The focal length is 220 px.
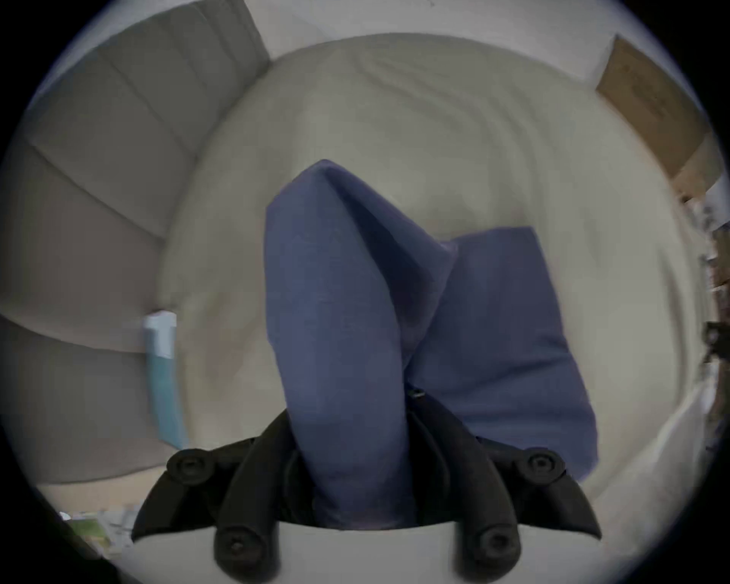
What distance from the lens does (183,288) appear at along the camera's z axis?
20.4 centimetres

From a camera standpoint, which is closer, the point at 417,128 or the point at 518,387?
the point at 518,387

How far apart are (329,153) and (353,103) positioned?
0.118 meters

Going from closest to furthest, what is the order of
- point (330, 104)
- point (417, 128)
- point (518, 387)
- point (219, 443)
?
point (518, 387), point (219, 443), point (417, 128), point (330, 104)

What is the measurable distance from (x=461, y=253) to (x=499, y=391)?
10.6cm

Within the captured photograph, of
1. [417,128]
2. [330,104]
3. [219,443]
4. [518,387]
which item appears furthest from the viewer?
[330,104]

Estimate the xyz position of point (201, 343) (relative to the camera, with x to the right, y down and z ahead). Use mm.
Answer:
(-171, 53, 180)

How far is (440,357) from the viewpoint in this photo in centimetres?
14.1

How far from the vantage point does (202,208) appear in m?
0.232

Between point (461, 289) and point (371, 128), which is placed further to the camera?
point (371, 128)

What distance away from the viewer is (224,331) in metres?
0.177

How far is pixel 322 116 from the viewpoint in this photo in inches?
9.03

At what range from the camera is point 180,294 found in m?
0.203

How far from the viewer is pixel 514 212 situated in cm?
15.4

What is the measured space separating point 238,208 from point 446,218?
224 mm

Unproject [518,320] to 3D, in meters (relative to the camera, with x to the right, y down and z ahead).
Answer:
(0.113, 0.020, 0.133)

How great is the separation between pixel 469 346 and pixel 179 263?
0.337 metres

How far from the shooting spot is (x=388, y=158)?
18.9cm

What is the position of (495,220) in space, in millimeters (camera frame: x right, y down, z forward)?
(110, -62, 156)

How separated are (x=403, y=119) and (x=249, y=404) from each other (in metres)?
0.342

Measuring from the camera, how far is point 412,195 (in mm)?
174

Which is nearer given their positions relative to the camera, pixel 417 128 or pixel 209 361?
pixel 209 361

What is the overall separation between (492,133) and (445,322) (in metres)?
0.232
